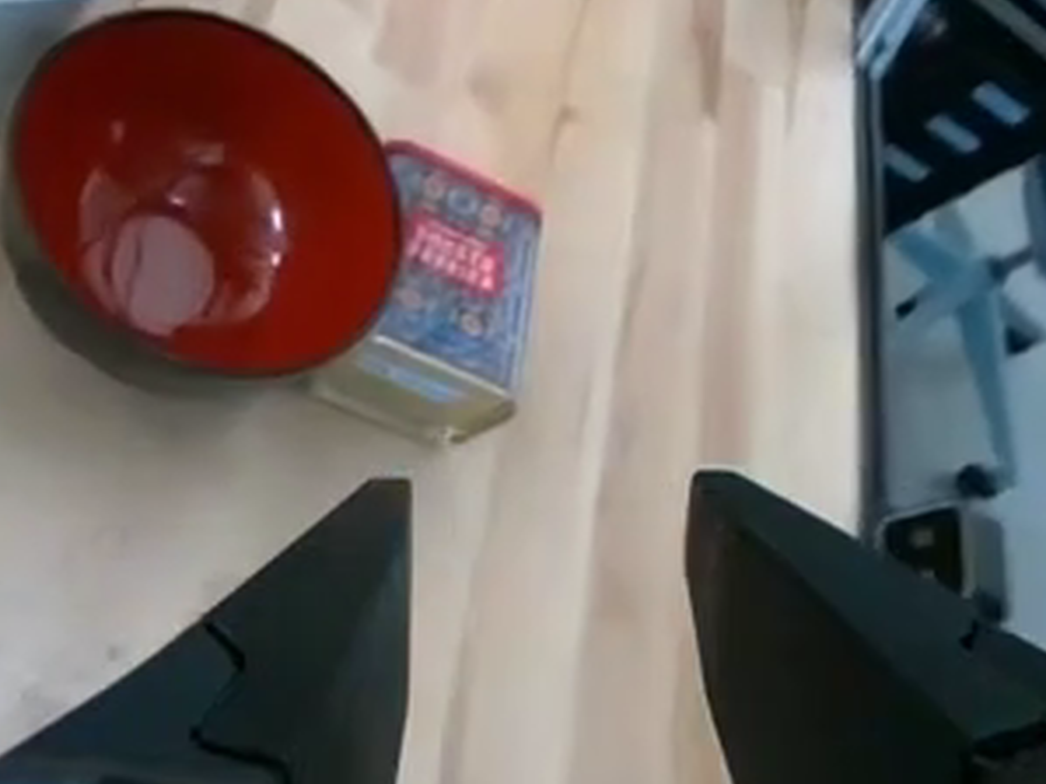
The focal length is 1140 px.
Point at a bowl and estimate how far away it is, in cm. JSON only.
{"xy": [197, 208], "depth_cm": 34.5}
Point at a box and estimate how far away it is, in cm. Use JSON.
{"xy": [449, 285], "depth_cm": 36.9}
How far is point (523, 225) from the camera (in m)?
0.394
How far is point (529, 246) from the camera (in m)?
0.393
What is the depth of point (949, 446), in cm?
197.8
